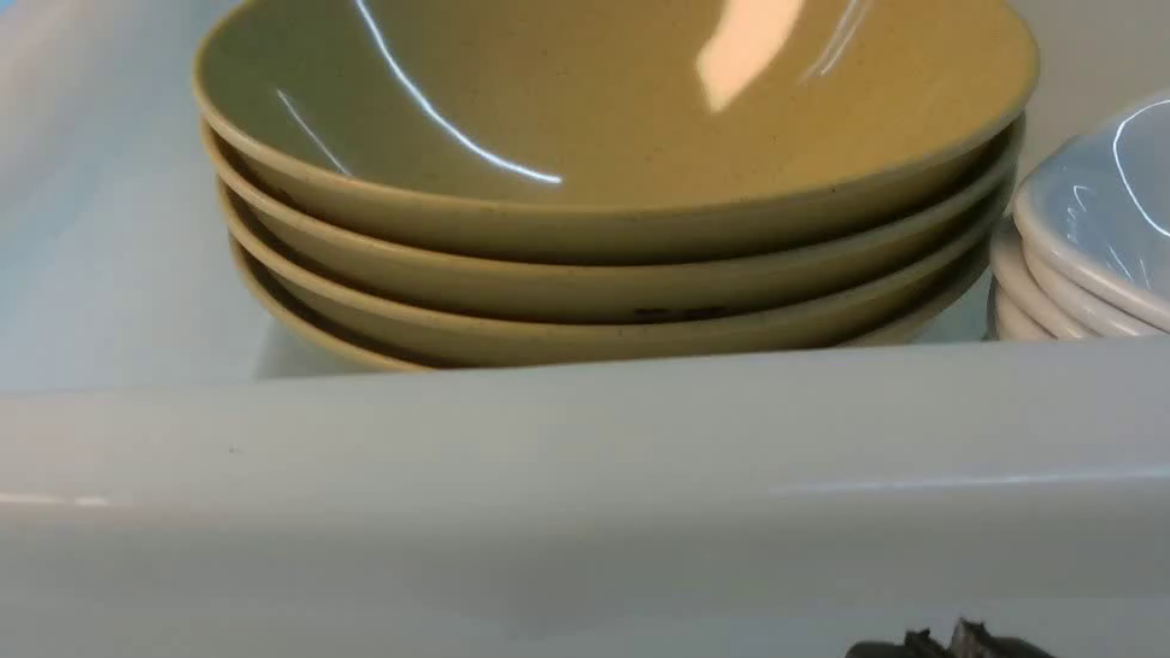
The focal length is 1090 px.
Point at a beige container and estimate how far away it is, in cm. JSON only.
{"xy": [536, 130], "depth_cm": 35.3}
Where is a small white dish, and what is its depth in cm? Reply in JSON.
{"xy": [1152, 209], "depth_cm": 25.4}
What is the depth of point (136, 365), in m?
0.31
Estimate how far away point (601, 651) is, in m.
0.17
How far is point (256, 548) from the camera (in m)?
0.14
